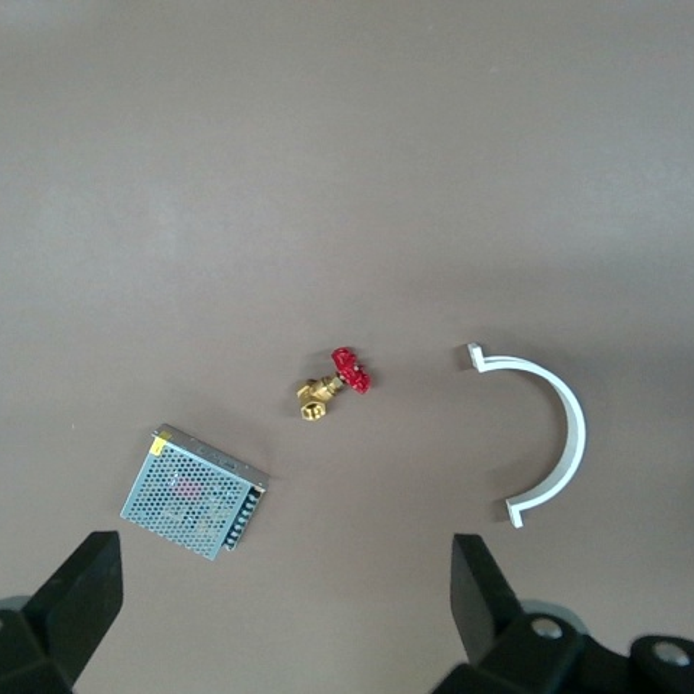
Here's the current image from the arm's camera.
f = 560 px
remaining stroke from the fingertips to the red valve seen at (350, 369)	384 millimeters
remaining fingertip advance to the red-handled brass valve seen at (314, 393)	402 millimeters
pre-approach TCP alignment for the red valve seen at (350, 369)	right by 38 millimeters; up by 13 millimeters
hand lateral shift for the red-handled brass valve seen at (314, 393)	right by 3 millimeters
